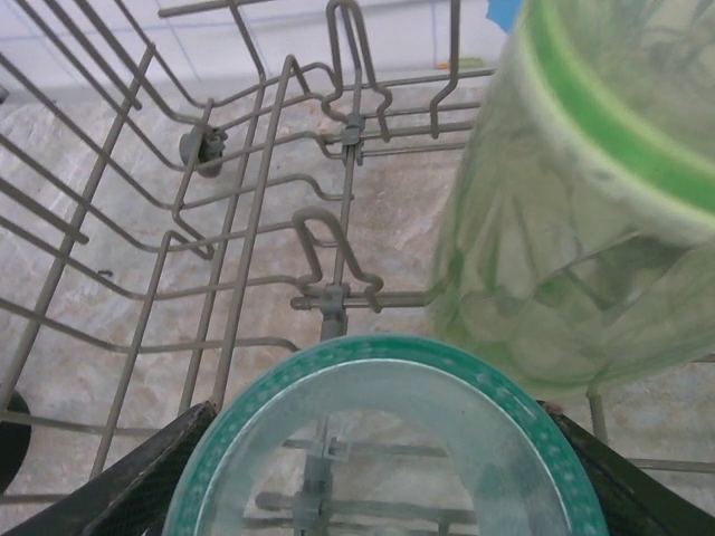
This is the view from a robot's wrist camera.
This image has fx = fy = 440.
Q: The dish rack seen at (x=336, y=262) — depth, in inches? Roughly is fine. Digits only.
A: 9
Q: The dish rack seen at (x=336, y=262), relative to the gripper: left side or right side?
A: left
